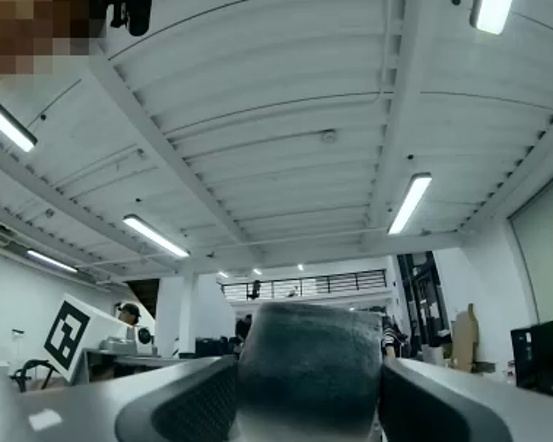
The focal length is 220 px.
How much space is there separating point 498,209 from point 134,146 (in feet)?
15.22

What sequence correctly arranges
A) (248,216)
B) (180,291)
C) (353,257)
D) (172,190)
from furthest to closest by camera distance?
(180,291) > (353,257) > (248,216) > (172,190)

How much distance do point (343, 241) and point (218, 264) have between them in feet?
8.21

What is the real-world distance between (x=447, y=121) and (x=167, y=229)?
3822 mm

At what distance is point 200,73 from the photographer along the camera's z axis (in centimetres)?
141.4

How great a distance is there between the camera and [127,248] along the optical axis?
11.605 ft

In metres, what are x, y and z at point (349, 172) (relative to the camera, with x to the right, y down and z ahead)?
(0.770, -0.533, 2.287)

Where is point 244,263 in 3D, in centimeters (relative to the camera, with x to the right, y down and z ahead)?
(-62.7, 80.2, 420.0)

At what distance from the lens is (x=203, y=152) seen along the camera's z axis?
6.780 feet

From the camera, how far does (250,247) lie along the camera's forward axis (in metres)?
3.87

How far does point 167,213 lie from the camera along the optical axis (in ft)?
9.81

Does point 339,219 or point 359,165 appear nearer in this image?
point 359,165

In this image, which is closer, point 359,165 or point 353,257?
point 359,165

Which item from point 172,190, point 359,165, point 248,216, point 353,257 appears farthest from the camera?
point 353,257

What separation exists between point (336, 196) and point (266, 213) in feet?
3.18

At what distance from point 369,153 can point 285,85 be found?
104.9 centimetres

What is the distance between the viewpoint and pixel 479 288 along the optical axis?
2.82m

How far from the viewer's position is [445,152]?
1885mm

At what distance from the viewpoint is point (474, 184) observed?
7.372ft

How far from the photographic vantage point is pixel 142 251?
3767 mm

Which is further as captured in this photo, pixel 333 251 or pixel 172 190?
pixel 333 251

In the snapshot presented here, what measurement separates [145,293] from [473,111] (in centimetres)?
715.8

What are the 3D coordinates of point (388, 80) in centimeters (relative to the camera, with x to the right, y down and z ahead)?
(77.5, -105.5, 137.6)
